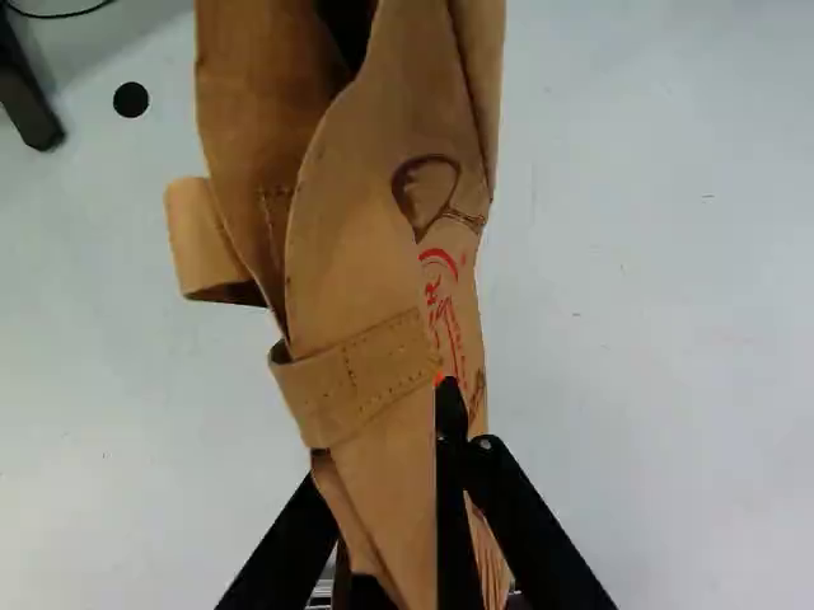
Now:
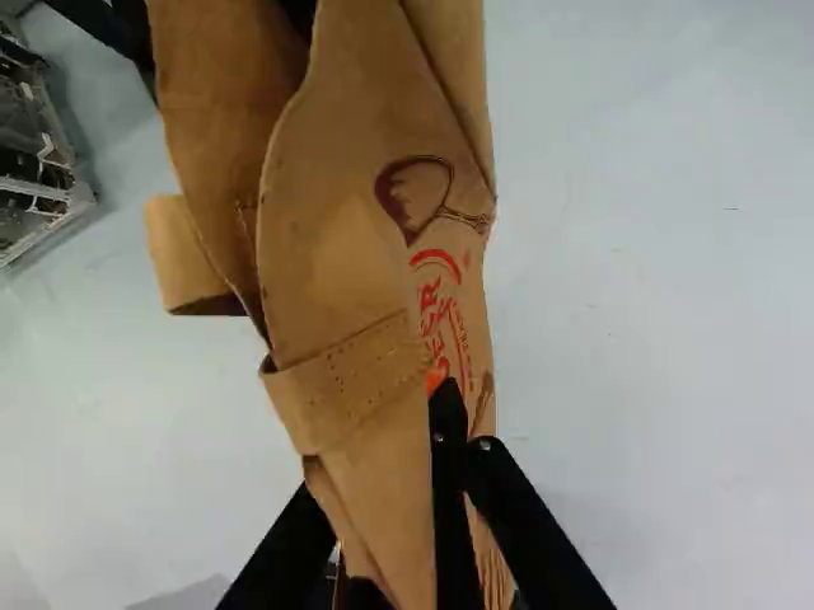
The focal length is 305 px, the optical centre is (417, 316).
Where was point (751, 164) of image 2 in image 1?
[718, 147]
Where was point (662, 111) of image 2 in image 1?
[620, 95]
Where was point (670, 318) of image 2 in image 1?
[665, 321]
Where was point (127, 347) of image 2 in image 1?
out of view
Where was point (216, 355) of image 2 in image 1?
[91, 433]
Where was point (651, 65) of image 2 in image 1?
[602, 48]
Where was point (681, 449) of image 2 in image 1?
[699, 474]
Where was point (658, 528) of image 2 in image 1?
[687, 574]
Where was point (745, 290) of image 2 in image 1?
[736, 282]
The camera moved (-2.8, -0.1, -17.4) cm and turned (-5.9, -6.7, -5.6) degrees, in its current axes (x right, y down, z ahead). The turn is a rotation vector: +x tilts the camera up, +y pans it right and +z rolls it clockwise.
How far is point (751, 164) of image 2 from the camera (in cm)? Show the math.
Match in image 1: (718, 147)
Lens distortion: too large to triangulate
Depth by eye: about 72.2 cm
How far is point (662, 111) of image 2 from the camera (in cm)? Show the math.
Match in image 1: (620, 95)
Lens distortion: small
Corrected for the turn = (620, 95) rotated by (5.9, 6.7, 5.6) degrees = (726, 44)
Shift in y = 44 - 111 = -67 px
Pixels from centre = 44 - 316 = -272 px
Depth = (focal length * move down - pixels from centre * move ahead) / shift = (305 * (-0.1) - (-272) * (-17.4)) / (-67) = (-30.5 - 4732.8) / (-67) = -4763.3 / (-67) = 71.1 cm
